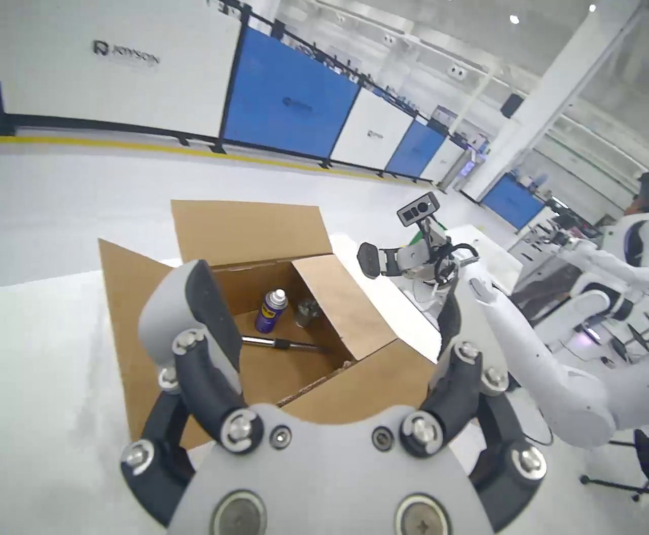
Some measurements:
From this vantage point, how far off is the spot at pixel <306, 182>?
112.1 inches
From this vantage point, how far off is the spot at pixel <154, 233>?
54.3 inches
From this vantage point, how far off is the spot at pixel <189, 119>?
79.7 inches
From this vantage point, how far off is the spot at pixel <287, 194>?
96.0 inches
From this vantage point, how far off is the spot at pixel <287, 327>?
21.9 inches
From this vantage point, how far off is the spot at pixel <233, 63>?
75.5 inches
